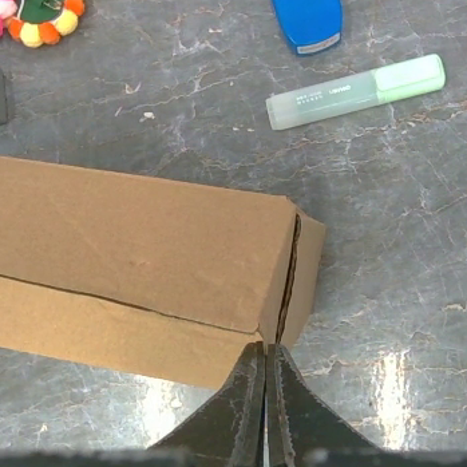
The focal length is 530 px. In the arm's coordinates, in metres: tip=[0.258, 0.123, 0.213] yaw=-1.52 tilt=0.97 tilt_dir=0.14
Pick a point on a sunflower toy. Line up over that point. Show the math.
Sunflower toy: at (51, 7)
Spot straight below the gripper: (310, 343)
Error right in the picture ≈ -0.177 m
Error up in the picture ≈ 0.238 m
Picture right, in the arm's axes = (cos(yaw), sin(yaw)) = (cos(-1.52), sin(-1.52)) = (0.051, -0.999)
Picture up, in the arm's axes = (-sin(yaw), cos(yaw)) = (0.999, 0.051)
Move = error right * picture right + error up * picture up = -0.177 * (0.051, -0.999) + 0.238 * (0.999, 0.051) = (0.229, 0.189) m
New position = tip + move = (0.258, 0.123) + (0.229, 0.189) = (0.487, 0.312) m
Distance to move = sqrt(0.229^2 + 0.189^2) = 0.297 m
Lined up before moving (within 0.02 m)? 0.297 >= 0.02, so no
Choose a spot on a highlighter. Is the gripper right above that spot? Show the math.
Highlighter: at (411, 78)
Spot straight below the gripper: (310, 343)
Error right in the picture ≈ 0.069 m
Error up in the picture ≈ 0.169 m
Picture right, in the arm's axes = (cos(yaw), sin(yaw)) = (cos(-1.52), sin(-1.52)) = (0.051, -0.999)
Picture up, in the arm's axes = (-sin(yaw), cos(yaw)) = (0.999, 0.051)
Move = error right * picture right + error up * picture up = 0.069 * (0.051, -0.999) + 0.169 * (0.999, 0.051) = (0.172, -0.060) m
New position = tip + move = (0.258, 0.123) + (0.172, -0.060) = (0.430, 0.063) m
Distance to move = sqrt(0.172^2 + (-0.060)^2) = 0.182 m
Lined up (within 0.02 m)? 0.182 >= 0.02, so no
